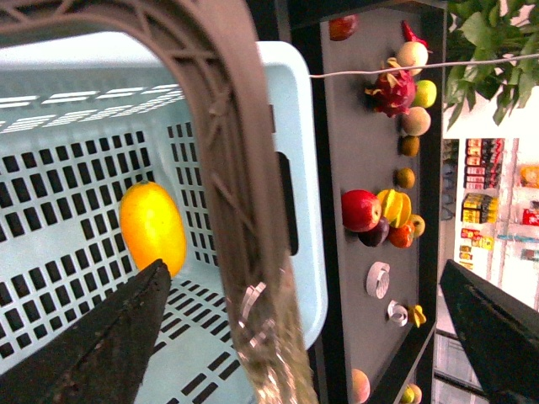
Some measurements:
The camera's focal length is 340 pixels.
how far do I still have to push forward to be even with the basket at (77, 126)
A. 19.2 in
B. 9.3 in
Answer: B. 9.3 in
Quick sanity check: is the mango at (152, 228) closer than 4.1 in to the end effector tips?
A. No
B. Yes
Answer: A. No
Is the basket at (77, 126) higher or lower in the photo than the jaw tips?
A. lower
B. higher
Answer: B. higher
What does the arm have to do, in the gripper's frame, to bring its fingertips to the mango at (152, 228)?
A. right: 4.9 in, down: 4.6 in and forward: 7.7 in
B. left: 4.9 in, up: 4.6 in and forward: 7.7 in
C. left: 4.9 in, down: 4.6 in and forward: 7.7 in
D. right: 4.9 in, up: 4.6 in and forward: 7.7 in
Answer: C. left: 4.9 in, down: 4.6 in and forward: 7.7 in
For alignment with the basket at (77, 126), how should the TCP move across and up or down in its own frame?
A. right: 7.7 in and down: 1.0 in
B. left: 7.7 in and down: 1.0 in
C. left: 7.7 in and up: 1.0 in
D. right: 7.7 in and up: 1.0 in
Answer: B. left: 7.7 in and down: 1.0 in
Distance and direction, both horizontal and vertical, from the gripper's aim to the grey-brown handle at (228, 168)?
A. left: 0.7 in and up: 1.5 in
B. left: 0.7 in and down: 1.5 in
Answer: A. left: 0.7 in and up: 1.5 in
